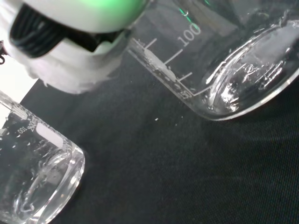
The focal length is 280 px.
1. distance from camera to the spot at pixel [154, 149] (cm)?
Looks like 15.9 centimetres.
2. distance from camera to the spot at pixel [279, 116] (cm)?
Looks like 11.8 centimetres.
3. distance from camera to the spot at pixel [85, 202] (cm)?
Looks like 16.8 centimetres.
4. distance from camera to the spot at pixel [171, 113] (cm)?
Looks like 17.2 centimetres.
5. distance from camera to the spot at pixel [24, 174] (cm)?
Looks like 17.2 centimetres.
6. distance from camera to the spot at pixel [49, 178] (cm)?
Looks like 17.9 centimetres.
